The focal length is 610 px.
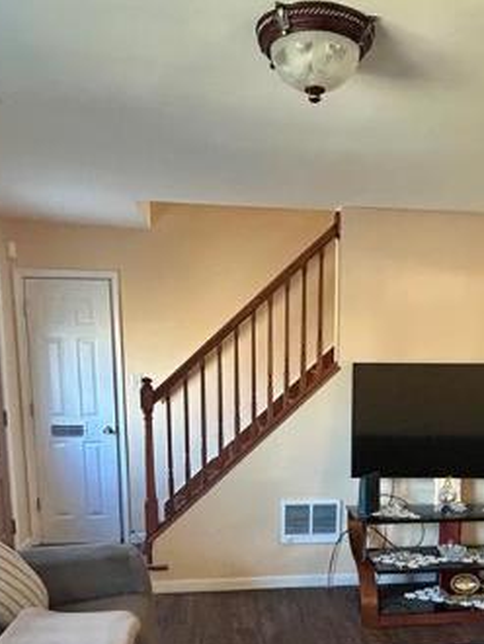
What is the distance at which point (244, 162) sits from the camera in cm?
313

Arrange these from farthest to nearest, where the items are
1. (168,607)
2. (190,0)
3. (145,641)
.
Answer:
(168,607)
(145,641)
(190,0)

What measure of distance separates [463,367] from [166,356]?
2.44 m

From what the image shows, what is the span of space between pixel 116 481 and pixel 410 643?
283 cm

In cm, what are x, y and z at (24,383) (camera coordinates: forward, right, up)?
(487, -161, -53)

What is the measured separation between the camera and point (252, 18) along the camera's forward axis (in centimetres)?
182

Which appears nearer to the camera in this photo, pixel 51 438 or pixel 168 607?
pixel 168 607

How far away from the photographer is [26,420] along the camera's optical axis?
487cm

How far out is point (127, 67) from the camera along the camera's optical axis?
216cm

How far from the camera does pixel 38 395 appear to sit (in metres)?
4.92

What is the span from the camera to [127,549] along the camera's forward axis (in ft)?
8.66

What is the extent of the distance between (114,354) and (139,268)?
689 millimetres

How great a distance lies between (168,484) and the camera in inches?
168

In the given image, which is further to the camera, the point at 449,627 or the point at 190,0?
the point at 449,627

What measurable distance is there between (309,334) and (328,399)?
1217 mm

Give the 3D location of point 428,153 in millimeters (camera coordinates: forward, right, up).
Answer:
(2837, 826, 691)

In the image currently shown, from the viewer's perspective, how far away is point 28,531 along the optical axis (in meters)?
4.70

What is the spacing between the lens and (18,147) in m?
3.05

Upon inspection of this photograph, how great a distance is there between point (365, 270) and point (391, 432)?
104cm

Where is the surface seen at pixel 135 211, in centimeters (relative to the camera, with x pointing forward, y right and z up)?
(438, -66, 64)

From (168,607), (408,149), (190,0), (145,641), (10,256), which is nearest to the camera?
(190,0)

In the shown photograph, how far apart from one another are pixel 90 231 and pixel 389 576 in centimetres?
336
